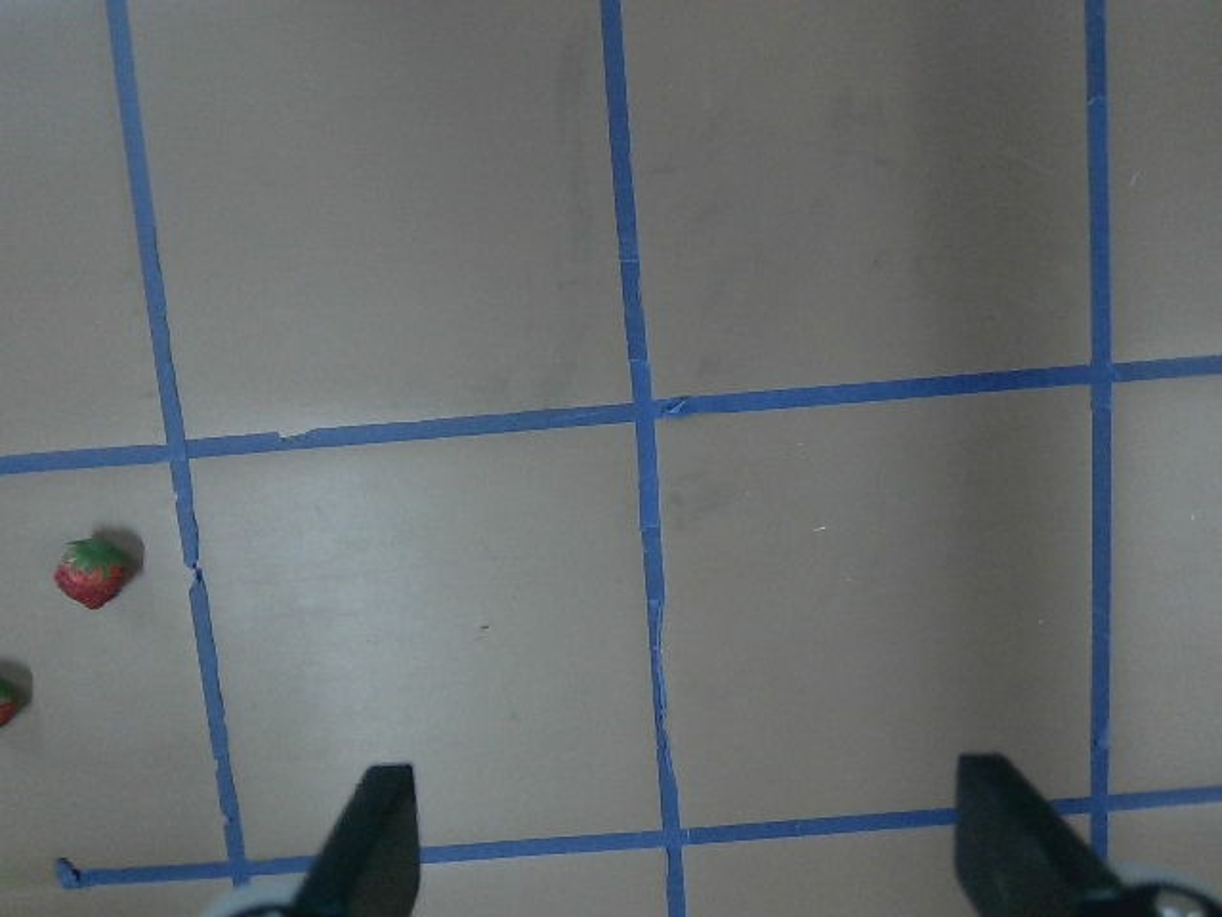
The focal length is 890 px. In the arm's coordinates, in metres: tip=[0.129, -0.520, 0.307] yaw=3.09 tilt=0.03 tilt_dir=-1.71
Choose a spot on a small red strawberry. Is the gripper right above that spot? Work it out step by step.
Small red strawberry: at (96, 568)
Going straight down, the gripper lands at: (641, 527)
Error right in the image ~ -0.276 m
Error up in the image ~ -0.009 m
Image right, in the arm's axes = (cos(yaw), sin(yaw)) = (cos(3.09), sin(3.09)) = (-0.999, 0.052)
Image up, in the arm's axes = (-sin(yaw), cos(yaw)) = (-0.052, -0.999)
Move = error right * image right + error up * image up = -0.276 * (-0.999, 0.052) + (-0.009) * (-0.052, -0.999) = (0.276, -0.005) m
Goal = tip + move = (0.129, -0.520) + (0.276, -0.005) = (0.405, -0.525) m
Distance to move = sqrt(0.276**2 + (-0.005)**2) = 0.276 m
Lined up (within 0.02 m)? 0.276 >= 0.02, so no
